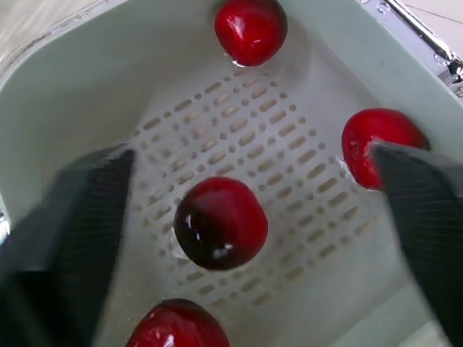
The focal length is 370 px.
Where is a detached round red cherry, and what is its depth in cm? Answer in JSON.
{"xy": [251, 24], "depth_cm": 15.7}
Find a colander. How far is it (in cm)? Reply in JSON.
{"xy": [143, 40], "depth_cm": 16.0}
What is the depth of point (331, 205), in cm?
17.0
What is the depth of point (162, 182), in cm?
17.8
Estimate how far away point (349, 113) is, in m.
0.17
